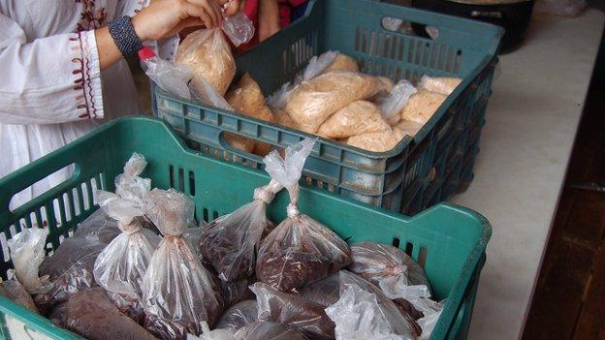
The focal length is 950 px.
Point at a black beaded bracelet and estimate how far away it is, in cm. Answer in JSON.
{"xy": [125, 36], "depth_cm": 134.9}
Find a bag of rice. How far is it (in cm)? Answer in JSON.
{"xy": [328, 97], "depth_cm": 147.1}
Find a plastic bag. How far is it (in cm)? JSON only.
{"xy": [297, 233], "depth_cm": 122.2}
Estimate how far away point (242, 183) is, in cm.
129.2
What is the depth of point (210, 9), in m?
1.376
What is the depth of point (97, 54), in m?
1.360
